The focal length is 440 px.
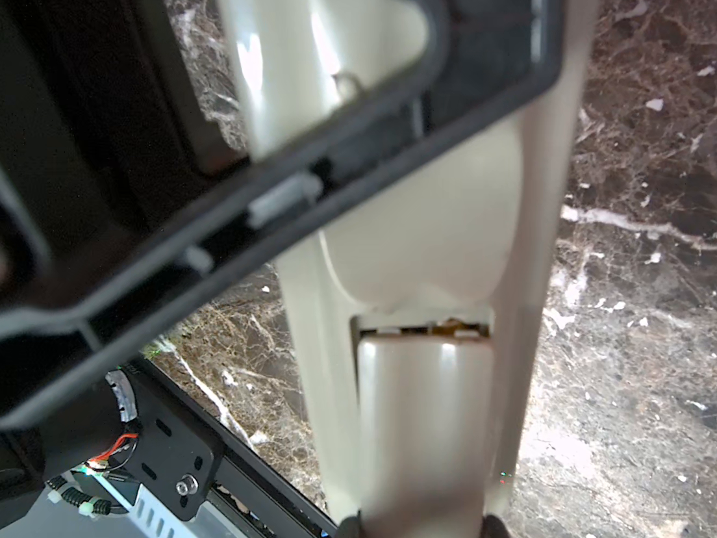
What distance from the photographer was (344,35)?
5.8 cm

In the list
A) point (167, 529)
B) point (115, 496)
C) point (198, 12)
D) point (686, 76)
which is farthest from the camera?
point (115, 496)

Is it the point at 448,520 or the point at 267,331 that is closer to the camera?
the point at 448,520

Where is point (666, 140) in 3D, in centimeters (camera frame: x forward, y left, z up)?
(16.9, -12.9, 5.1)

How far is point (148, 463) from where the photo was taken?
0.336m

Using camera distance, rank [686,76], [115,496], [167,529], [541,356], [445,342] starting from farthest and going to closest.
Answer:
[115,496], [167,529], [541,356], [686,76], [445,342]

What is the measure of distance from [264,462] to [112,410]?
111 millimetres

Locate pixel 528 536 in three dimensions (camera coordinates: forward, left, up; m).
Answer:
(0.215, -0.091, -0.133)

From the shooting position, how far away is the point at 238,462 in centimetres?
30.7

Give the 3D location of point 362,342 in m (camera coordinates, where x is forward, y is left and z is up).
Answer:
(0.073, -0.001, -0.012)

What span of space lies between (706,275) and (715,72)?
7.6 cm

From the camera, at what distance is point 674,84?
166mm

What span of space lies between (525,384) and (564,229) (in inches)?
5.28

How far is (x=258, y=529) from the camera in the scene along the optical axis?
308 millimetres

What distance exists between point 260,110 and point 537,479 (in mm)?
217

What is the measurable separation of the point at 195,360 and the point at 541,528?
239mm

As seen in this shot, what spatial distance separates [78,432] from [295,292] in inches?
11.45

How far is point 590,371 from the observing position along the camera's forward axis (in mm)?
192

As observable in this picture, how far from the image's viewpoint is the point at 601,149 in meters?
0.181

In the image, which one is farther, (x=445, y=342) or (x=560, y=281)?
(x=560, y=281)

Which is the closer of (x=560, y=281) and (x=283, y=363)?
(x=560, y=281)

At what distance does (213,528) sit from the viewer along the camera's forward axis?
1.058 feet

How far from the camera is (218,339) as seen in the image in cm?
30.1
